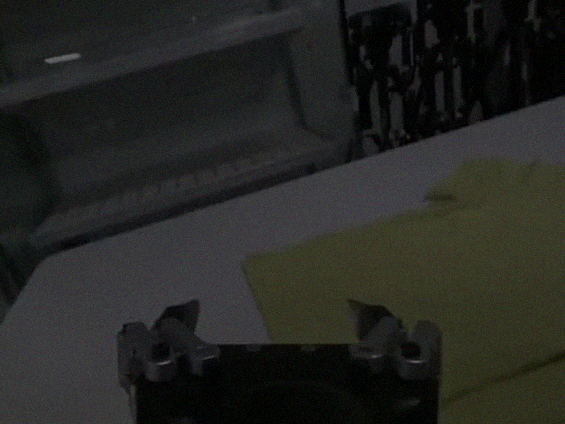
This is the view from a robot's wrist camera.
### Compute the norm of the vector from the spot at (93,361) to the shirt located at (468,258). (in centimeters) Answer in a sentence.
In the real scene, the spot at (93,361) and the shirt located at (468,258) are separated by 41.0 cm, point to point.

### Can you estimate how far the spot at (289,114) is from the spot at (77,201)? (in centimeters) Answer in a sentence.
A string stretched from the spot at (77,201) to the spot at (289,114) would measure 80.2 cm.

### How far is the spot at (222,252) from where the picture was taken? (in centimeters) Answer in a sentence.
From the viewpoint of this photo, the spot at (222,252) is 53.7 cm away.

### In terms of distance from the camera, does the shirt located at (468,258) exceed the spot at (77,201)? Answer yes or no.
no

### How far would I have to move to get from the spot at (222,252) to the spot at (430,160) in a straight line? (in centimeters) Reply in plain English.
Straight-line distance, the spot at (222,252) to the spot at (430,160): 40.6 cm.

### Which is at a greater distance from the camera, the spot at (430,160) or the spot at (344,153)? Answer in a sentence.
Of the spot at (430,160) and the spot at (344,153), the more distant from the viewpoint is the spot at (344,153).

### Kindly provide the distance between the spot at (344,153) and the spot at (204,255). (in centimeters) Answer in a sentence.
The distance separating the spot at (344,153) and the spot at (204,255) is roughly 67.7 cm.

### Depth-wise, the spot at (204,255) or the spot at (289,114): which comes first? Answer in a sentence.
Weighing the spot at (204,255) against the spot at (289,114) for camera distance, the nearer is the spot at (204,255).

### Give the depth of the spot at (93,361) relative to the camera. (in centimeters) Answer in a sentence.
The spot at (93,361) appears at a camera distance of 38.1 cm.

